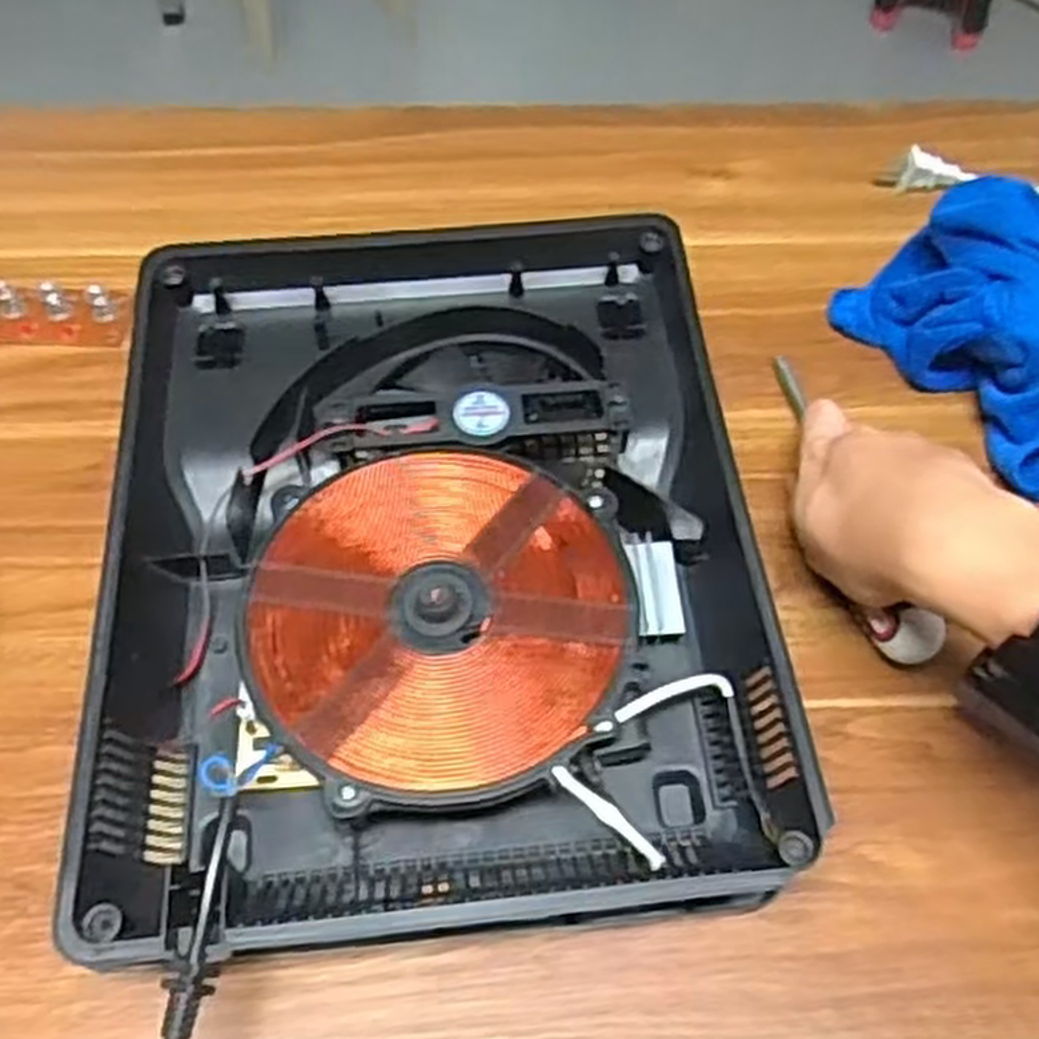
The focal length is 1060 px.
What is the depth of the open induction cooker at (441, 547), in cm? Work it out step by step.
Edges: (69, 800), (829, 800)
Real span ≈ 34.2 cm
Span in the image = 829 − 69 = 760 px
Depth = focal length × real span / span in the image = 1060 × 34.2 / 760 = 47.7 cm
